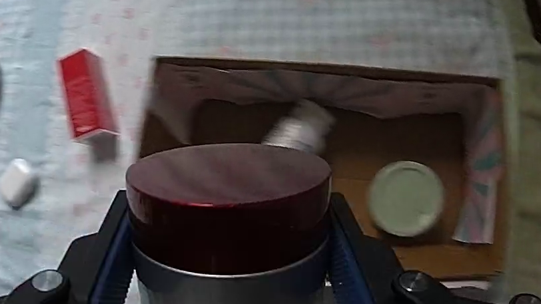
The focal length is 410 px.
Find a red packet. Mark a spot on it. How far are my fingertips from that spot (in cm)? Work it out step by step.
Where the fingertips would meet: at (230, 209), depth ≈ 12.9 cm
Red packet: at (87, 102), depth ≈ 44.3 cm
Forward = object depth - fingertip depth = 44.3 - 12.9 = 31.4 cm
Right of the fingertips ≈ -15.8 cm
Down from the fingertips ≈ -3.1 cm
Distance = sqrt(forward^2 + right^2 + down^2) = sqrt(31.4^2 + (-15.8)^2 + (-3.1)^2) = 35.3 cm
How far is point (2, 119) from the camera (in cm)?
50.2
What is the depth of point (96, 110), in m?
0.44
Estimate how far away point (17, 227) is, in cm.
45.4
